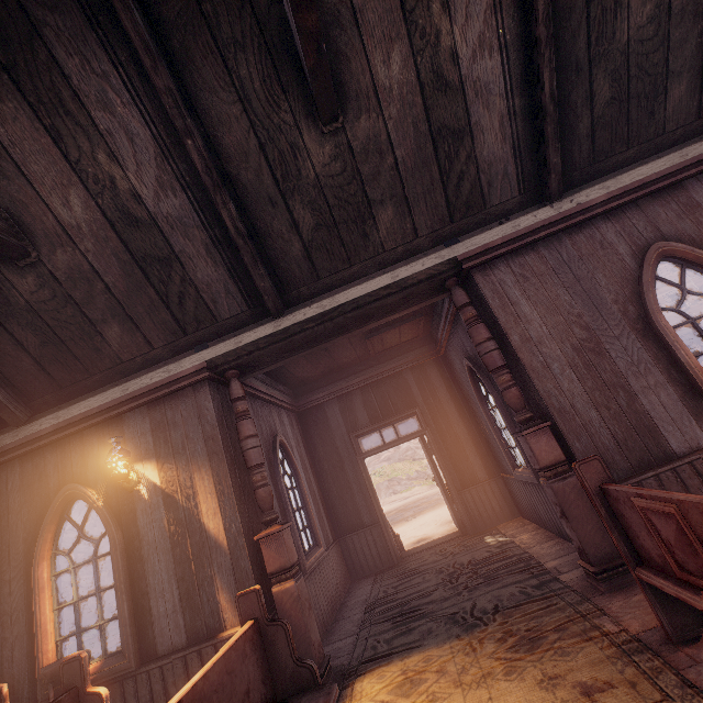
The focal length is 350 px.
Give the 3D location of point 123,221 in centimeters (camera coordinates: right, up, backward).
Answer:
(-275, 157, -423)

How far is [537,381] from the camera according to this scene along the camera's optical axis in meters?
4.11

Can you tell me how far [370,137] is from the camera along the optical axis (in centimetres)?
422

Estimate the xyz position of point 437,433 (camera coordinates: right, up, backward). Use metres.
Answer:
(1.95, -1.85, -7.93)

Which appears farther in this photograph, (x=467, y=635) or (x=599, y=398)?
(x=599, y=398)

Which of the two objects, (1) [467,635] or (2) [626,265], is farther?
(2) [626,265]

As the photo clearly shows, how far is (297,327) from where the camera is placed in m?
4.74

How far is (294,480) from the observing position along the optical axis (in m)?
6.66

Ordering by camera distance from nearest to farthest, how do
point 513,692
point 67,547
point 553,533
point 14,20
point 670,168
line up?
point 513,692 → point 14,20 → point 670,168 → point 553,533 → point 67,547

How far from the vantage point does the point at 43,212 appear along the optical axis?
4082mm

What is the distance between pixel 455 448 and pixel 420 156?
588 cm

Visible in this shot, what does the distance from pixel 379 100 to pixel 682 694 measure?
5593 mm

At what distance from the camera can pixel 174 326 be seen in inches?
192

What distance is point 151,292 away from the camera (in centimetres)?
464

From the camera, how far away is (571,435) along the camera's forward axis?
3.89 metres

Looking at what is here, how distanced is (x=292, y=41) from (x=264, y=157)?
3.81ft

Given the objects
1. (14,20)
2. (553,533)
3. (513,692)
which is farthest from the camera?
(553,533)

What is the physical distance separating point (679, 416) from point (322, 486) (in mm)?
6397

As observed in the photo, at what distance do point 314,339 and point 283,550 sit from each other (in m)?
2.67

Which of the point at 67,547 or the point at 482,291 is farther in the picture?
the point at 67,547

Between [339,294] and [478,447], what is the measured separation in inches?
200

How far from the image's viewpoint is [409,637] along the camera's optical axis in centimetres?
402

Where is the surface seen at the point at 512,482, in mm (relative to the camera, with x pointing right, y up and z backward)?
(3087, -2518, -6742)
